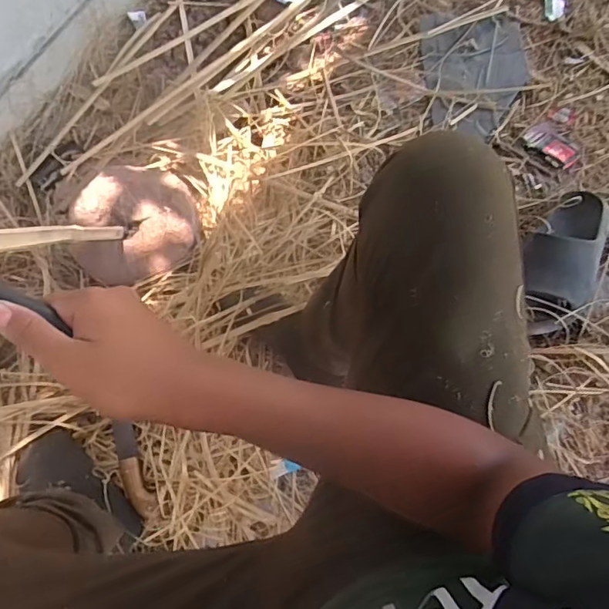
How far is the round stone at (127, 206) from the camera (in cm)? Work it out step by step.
Opposite edges: (69, 222), (200, 222)
Actual span ≈ 22.0 cm
Span in pixels = 200 − 69 = 131 px
Focal length ≈ 530 px
Depth = focal length × actual span ÷ span in pixels = 530 × 22.0 ÷ 131 = 89.0 cm
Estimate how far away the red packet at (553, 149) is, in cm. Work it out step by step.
Opposite edges: (528, 129), (574, 164)
Actual span ≈ 10.4 cm
Span in pixels = √((574 − 528)² + (164 − 129)²) = 58 px
Depth = focal length × actual span ÷ span in pixels = 530 × 10.4 ÷ 58 = 95.0 cm
